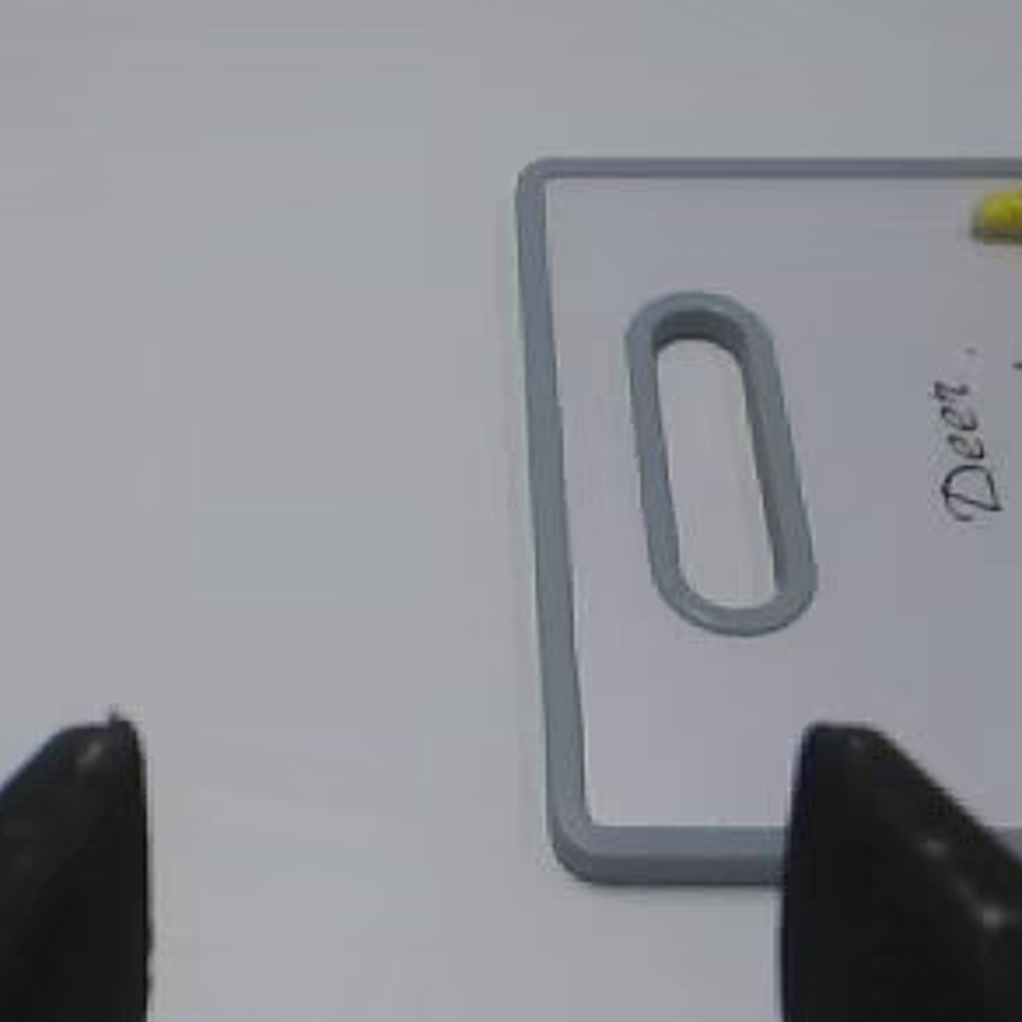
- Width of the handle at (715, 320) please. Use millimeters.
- 40 millimeters.
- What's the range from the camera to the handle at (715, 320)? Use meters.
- 0.473 meters.
